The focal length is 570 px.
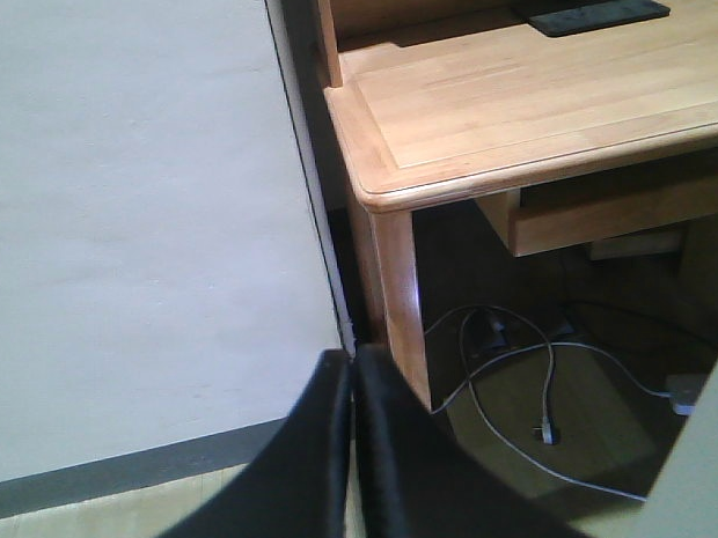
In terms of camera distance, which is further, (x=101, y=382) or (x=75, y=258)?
(x=101, y=382)

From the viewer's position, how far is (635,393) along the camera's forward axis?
48.13 inches

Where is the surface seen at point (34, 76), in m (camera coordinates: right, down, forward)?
(-0.396, -0.235, 0.687)

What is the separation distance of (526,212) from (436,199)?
0.352 ft

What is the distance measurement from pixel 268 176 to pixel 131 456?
0.666 metres

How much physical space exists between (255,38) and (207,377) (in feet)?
1.996

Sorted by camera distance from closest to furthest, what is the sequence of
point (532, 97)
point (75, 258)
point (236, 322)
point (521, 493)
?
point (532, 97), point (75, 258), point (236, 322), point (521, 493)

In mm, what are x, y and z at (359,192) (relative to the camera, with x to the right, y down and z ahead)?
(1, -73, 546)

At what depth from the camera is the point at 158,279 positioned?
89.8 cm

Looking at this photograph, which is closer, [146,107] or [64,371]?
[146,107]

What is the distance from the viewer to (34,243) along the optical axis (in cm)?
82.8

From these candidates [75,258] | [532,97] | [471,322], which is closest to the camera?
[532,97]

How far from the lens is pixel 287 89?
2.467 ft

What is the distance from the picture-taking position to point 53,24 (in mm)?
655

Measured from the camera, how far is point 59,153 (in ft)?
2.466

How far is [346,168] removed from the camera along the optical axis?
588 millimetres

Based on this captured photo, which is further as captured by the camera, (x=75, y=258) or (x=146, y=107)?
(x=75, y=258)

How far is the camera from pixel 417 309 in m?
0.647

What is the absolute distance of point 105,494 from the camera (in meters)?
1.197

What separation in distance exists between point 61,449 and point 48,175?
1.920 feet

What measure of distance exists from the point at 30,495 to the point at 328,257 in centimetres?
80.2

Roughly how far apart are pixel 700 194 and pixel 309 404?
62.1 cm

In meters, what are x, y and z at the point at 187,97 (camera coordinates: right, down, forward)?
(-0.223, -0.223, 0.735)
